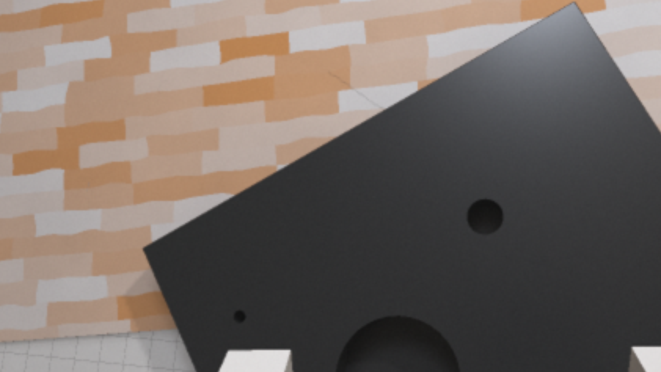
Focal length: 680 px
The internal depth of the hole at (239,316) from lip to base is 7 millimeters.
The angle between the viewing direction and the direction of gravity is 19°.
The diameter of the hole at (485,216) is 12 millimeters.
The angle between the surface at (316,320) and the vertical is 90°.
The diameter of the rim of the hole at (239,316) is 4 millimeters.
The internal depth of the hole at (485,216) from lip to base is 13 millimeters.
